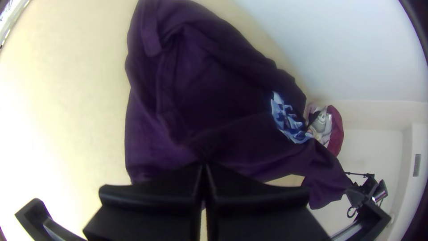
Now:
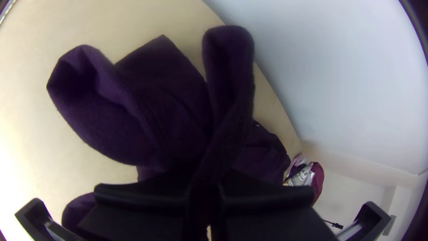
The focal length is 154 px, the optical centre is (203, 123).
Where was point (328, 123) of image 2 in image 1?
[328, 66]
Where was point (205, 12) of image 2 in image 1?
out of view
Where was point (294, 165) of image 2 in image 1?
[310, 113]
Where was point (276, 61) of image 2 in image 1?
[263, 15]
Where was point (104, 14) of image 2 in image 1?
out of view
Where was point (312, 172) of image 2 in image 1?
[329, 114]
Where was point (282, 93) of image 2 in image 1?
[277, 45]
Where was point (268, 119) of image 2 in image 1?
[272, 57]
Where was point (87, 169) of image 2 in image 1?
[125, 77]
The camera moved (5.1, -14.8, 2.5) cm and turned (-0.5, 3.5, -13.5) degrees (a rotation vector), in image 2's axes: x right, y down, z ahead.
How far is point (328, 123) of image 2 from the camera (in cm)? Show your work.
Match in image 1: (328, 66)
Lens distortion: too large to triangulate
Estimated depth ≈ 56.3 cm
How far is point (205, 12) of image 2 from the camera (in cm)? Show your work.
Match in image 1: out of view, so can't triangulate
Estimated depth ≈ 22.0 cm
